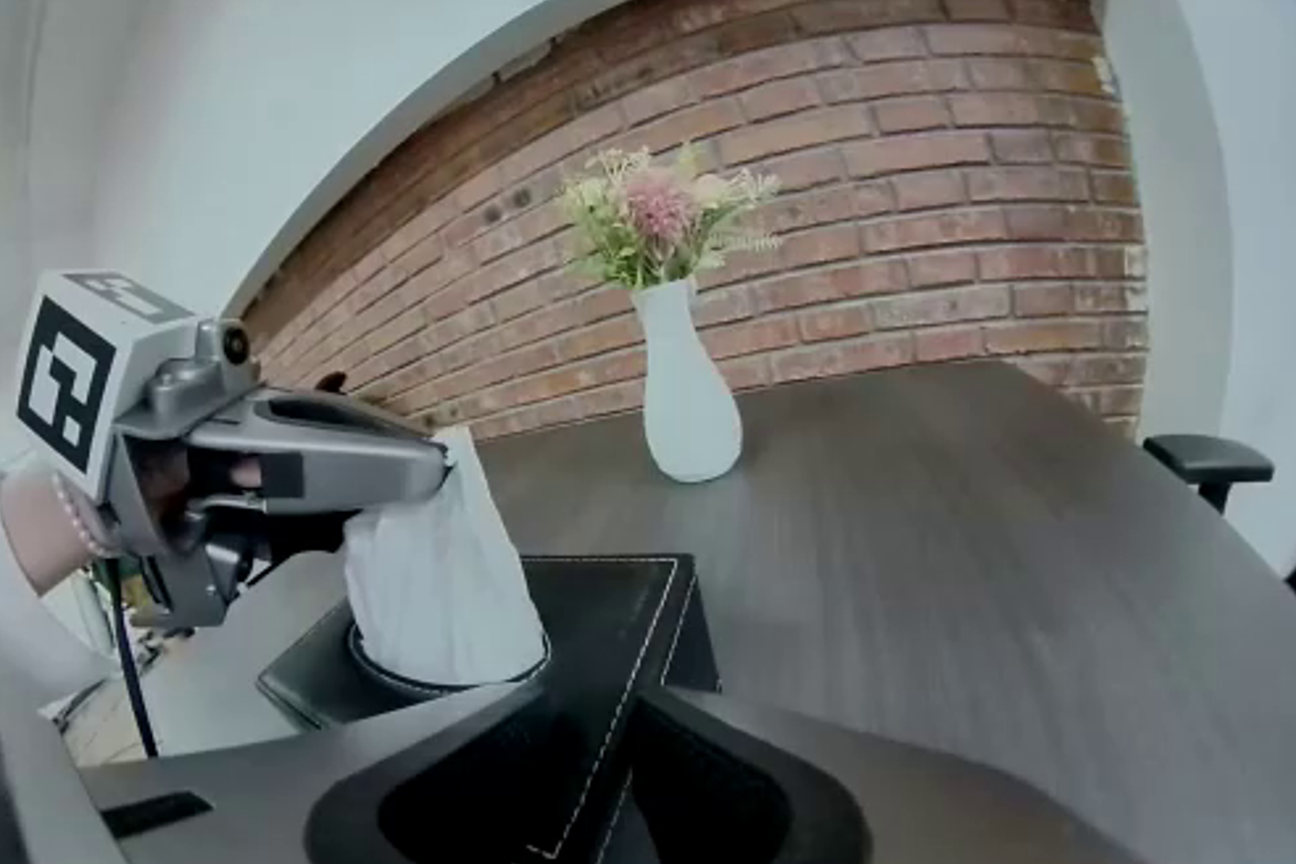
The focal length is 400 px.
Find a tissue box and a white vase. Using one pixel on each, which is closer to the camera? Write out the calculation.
Tissue box: at (609, 594), depth ≈ 16.0 cm
White vase: at (686, 409), depth ≈ 39.3 cm
Depths: 16.0 < 39.3
Closer: tissue box
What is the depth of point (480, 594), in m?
0.16
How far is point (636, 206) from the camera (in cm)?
27.0
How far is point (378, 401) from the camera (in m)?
1.02
